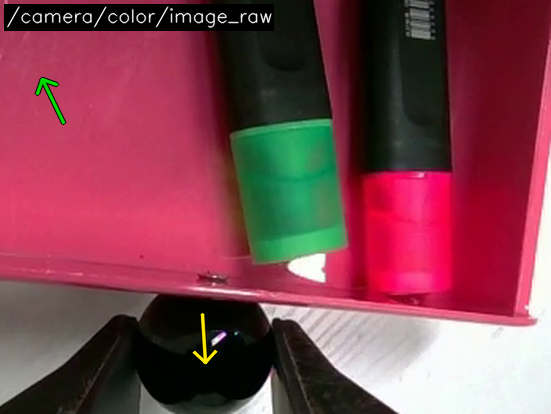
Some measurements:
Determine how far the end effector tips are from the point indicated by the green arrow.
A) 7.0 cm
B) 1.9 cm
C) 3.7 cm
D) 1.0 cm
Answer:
A
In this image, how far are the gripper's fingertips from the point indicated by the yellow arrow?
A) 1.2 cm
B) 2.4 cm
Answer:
B
